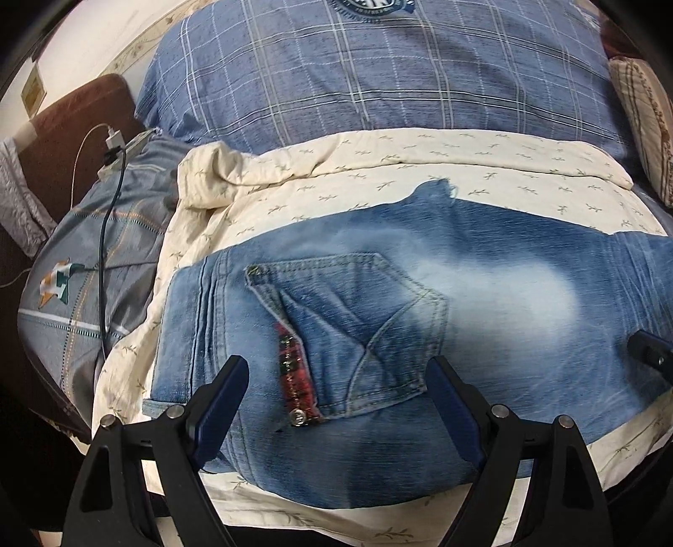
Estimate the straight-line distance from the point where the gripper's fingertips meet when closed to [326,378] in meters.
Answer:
0.02

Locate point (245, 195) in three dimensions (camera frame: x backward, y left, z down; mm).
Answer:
(-355, 136, -141)

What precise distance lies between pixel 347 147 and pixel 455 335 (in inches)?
13.52

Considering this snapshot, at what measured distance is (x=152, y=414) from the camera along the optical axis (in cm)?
12.8

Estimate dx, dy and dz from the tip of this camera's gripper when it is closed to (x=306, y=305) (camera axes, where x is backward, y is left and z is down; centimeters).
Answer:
(-3.4, 1.8, -2.4)

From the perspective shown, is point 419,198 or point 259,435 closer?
point 259,435

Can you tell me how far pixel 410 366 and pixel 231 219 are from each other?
29.9cm

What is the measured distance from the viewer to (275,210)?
12.56 inches

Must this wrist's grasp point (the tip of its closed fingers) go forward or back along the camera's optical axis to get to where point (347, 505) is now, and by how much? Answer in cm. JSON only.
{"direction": "back", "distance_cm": 3.3}

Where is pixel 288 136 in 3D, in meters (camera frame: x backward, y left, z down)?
(-0.408, 0.086, -0.281)

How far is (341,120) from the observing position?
14.97 inches

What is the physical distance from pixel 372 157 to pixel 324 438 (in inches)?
13.94

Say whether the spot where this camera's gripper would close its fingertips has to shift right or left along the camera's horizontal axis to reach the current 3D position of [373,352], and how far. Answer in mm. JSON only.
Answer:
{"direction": "right", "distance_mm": 22}

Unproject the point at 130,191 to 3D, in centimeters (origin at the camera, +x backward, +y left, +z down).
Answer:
(-30.9, 34.5, -16.5)

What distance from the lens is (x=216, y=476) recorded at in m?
0.15

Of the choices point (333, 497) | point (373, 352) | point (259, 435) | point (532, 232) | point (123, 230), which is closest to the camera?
point (333, 497)

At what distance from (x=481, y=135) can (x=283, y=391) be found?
461 millimetres

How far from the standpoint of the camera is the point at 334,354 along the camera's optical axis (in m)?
0.14

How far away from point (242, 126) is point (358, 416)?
1.650ft

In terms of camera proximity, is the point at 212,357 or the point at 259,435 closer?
the point at 259,435

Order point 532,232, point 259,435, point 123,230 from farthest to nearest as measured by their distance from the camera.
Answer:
point 123,230 > point 532,232 > point 259,435

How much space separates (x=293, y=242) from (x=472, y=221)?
155mm

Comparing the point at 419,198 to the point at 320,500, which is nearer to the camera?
the point at 320,500

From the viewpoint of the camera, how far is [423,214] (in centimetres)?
20.0

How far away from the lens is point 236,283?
0.590 ft

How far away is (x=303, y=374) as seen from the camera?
0.14 m

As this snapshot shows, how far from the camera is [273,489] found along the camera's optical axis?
0.343ft
